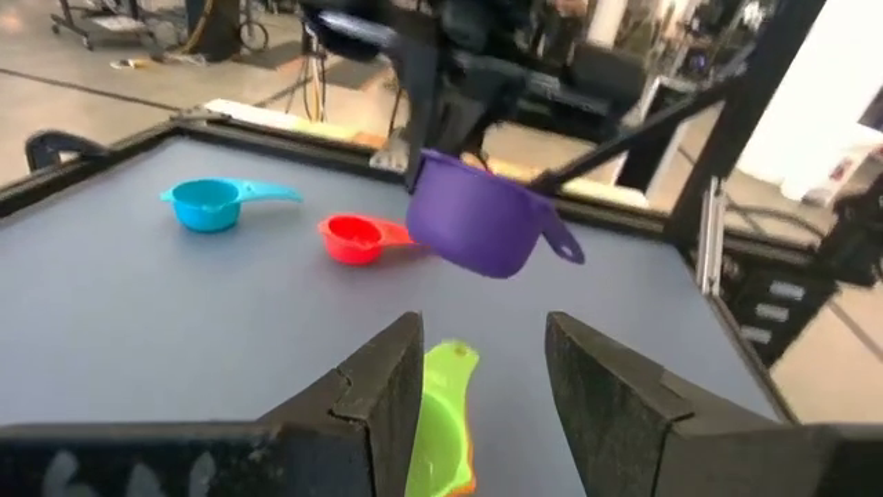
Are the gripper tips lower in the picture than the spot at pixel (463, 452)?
No.
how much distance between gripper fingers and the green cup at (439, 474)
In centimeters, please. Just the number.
17.5
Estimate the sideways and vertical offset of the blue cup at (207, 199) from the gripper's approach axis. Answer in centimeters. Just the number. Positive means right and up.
(-25.8, -5.0)
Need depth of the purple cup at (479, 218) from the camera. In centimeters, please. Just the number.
20.1
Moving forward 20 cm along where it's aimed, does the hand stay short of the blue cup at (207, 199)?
Yes.
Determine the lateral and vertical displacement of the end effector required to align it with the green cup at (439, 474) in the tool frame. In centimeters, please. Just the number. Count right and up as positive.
(-1.4, -14.6)
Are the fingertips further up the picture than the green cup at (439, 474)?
Yes.
